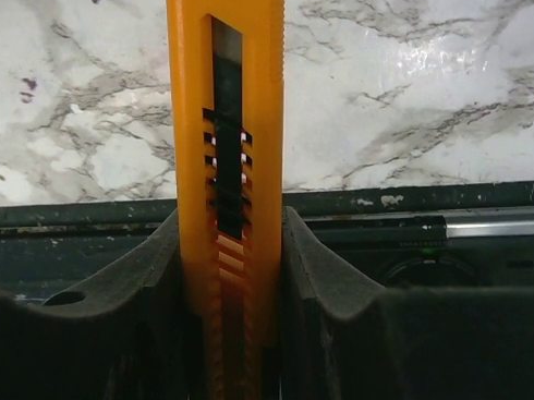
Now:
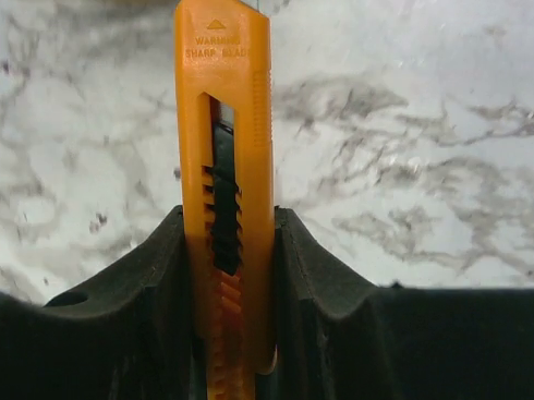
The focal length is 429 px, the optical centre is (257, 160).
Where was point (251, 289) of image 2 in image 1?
moved
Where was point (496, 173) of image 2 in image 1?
out of view
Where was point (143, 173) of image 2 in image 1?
[54, 8]
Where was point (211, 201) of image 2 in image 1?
moved
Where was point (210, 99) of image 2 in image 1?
moved
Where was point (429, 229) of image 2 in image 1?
out of view
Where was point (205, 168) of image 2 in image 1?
moved
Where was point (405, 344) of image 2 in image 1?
on the gripper
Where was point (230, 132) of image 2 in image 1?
moved
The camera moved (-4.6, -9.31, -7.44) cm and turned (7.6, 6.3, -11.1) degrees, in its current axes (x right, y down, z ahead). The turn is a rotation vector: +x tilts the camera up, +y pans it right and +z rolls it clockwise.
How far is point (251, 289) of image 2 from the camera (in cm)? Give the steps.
Match in image 1: it moved, so can't triangulate
Depth by eye ≈ 10.9 cm
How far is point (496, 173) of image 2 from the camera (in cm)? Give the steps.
Match in image 1: out of view, so can't triangulate
Depth by eye ≈ 29.1 cm
